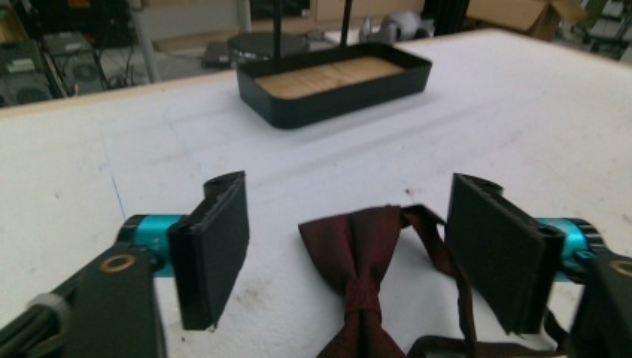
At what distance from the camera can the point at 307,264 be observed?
6.93 inches

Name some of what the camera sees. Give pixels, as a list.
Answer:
- dark red bow tie [365,261]

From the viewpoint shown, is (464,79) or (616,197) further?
(464,79)

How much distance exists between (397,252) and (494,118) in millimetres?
217

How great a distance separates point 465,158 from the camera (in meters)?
0.26

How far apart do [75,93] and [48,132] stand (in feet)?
4.35

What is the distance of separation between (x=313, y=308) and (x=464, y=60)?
17.42 inches

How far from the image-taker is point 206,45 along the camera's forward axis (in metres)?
2.39

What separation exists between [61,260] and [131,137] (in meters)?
0.12

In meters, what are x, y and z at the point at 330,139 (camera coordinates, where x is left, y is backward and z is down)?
(-0.012, -0.276, -0.034)

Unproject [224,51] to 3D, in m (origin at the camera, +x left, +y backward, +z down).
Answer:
(0.634, -2.222, -0.879)

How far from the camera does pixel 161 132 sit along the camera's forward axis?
27.3cm

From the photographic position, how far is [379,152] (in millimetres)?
265

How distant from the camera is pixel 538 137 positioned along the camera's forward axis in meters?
0.30

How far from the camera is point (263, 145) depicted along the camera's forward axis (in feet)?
0.87

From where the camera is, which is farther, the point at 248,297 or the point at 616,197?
the point at 616,197

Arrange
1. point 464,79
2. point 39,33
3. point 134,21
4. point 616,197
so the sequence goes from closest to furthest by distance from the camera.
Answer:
point 616,197 → point 464,79 → point 134,21 → point 39,33

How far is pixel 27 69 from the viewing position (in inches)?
41.67
